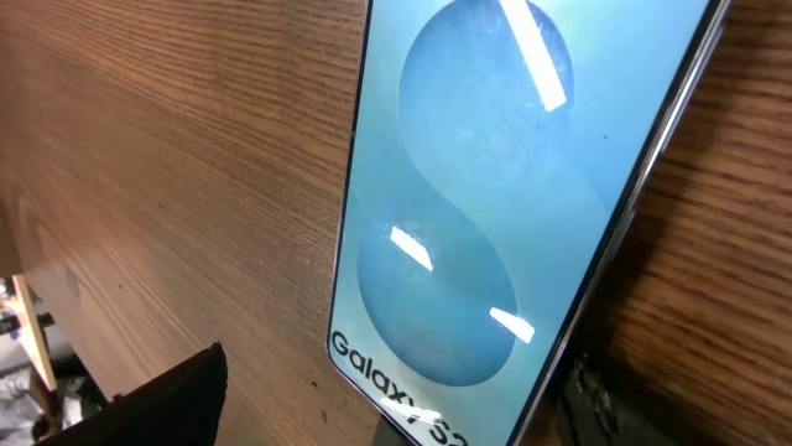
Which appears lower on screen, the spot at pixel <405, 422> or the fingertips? The spot at pixel <405, 422>
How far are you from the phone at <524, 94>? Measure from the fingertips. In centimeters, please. About 6.7 centimeters
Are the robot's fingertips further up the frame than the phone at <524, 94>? No
